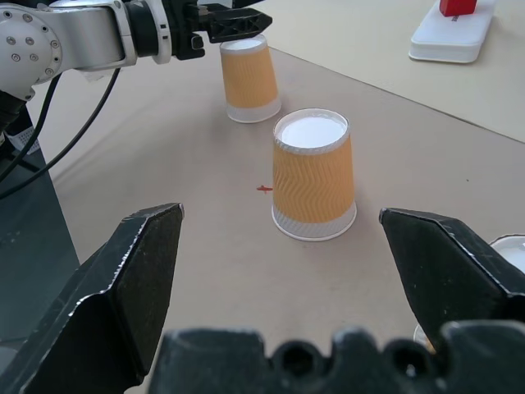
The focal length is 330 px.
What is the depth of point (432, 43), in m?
0.417
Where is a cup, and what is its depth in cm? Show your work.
Position in the image: (314, 208)
Opposite edges: (314, 108), (314, 240)
Size in pixels = 240 - 108 = 132 px
Actual size: about 10.1 cm
Depth = focal length * actual size / size in pixels = 330 * 10.1 / 132 = 25.2 cm
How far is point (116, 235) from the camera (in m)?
0.070
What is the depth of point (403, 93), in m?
0.386
